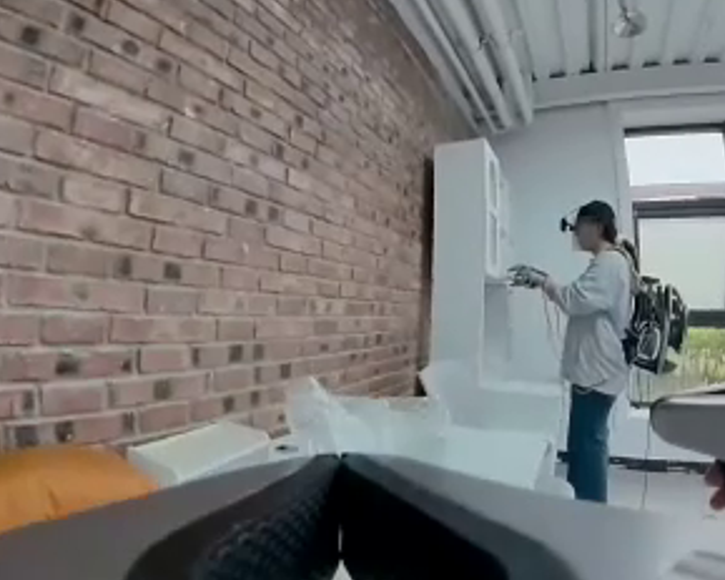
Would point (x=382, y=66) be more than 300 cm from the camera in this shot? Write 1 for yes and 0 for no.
0
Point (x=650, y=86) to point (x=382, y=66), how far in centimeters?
Approximately 240 cm.
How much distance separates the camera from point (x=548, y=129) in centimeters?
Approximately 282 cm.
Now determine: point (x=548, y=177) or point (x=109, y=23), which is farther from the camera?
Point (x=548, y=177).
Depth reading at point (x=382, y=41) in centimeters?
Approximately 148 cm.
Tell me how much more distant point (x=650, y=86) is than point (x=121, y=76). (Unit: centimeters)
Approximately 178 cm.
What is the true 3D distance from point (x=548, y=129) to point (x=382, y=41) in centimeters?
Approximately 197 cm.
